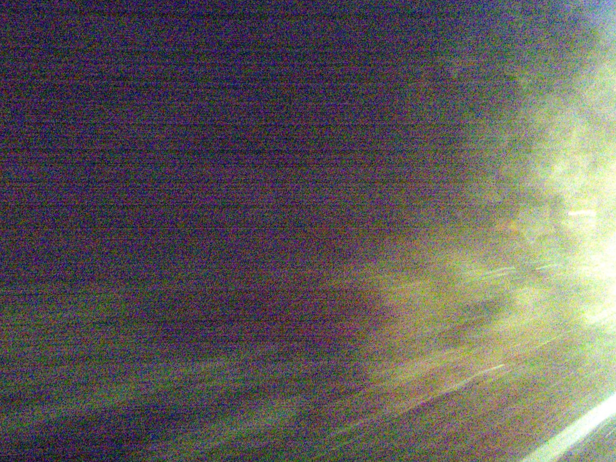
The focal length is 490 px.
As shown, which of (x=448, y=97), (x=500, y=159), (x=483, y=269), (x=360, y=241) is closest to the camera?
(x=360, y=241)

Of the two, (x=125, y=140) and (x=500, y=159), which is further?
(x=500, y=159)

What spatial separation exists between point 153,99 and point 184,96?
0.82 meters

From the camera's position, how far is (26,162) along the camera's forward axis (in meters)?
5.01

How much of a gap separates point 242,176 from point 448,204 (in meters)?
3.61

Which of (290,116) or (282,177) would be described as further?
(290,116)

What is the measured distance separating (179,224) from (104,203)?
0.79 meters

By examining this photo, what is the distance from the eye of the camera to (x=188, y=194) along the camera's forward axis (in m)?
6.03

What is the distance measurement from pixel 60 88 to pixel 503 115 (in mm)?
11828

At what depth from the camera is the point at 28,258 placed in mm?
3904

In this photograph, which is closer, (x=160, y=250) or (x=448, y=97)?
(x=160, y=250)

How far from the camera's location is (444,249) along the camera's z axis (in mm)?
6588

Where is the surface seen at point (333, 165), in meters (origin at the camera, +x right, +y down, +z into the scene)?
(0.44, -1.08, 8.45)

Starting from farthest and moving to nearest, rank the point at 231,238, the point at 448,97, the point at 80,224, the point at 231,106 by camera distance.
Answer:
1. the point at 448,97
2. the point at 231,106
3. the point at 231,238
4. the point at 80,224

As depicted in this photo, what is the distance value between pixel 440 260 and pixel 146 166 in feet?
12.5

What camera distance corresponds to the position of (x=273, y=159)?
8.05m

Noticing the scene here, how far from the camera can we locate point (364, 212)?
6.79 m

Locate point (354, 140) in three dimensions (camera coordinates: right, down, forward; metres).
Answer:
(0.86, -1.61, 9.08)

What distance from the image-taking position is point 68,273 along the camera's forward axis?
3.94 meters

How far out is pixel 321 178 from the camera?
27.0 ft

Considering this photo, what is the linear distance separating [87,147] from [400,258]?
3983 mm

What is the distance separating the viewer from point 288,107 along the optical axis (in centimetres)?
905

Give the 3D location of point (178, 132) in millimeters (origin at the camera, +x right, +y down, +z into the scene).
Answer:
(-1821, -1328, 6823)
